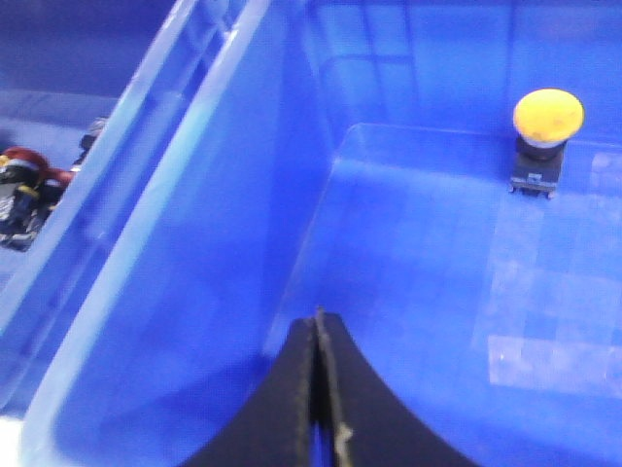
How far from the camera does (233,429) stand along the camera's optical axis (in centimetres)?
7.1

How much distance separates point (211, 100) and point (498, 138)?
0.771 ft

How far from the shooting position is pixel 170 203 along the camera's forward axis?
9.37 inches

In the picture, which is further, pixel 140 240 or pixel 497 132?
pixel 497 132

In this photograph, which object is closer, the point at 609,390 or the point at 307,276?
the point at 609,390

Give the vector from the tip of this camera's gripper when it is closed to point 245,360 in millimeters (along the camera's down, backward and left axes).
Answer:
(63, -214, 46)

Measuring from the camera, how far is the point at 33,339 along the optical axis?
9.67 inches

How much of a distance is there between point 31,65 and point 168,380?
1.463ft

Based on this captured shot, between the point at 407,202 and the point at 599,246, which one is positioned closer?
the point at 599,246

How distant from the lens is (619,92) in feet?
1.010

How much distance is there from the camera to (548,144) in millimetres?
293

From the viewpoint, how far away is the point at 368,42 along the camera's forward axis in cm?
34.2

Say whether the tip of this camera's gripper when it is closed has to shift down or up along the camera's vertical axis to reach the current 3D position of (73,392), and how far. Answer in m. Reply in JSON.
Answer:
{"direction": "down", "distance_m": 0.039}

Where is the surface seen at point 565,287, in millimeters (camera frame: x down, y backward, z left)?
(43, -318, -169)

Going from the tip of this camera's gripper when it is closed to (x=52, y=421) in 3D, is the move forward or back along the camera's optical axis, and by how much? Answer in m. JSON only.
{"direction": "forward", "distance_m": 0.077}

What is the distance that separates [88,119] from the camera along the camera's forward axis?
1.767ft

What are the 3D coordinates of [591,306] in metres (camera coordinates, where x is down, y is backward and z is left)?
(0.054, -0.308, -0.181)

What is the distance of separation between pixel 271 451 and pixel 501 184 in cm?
34.0

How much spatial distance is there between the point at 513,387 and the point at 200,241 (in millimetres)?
211

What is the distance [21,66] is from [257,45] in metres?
0.400

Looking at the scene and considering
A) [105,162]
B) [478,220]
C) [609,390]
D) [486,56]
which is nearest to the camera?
[105,162]

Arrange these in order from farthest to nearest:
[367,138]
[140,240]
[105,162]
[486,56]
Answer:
[367,138] → [486,56] → [105,162] → [140,240]

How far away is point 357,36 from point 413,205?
0.133m

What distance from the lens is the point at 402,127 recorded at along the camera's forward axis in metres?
0.411

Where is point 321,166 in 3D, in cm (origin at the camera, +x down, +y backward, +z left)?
(-4.6, -39.4, -1.1)

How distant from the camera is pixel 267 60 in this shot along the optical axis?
0.296 m

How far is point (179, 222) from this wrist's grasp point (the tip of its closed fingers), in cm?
15.0
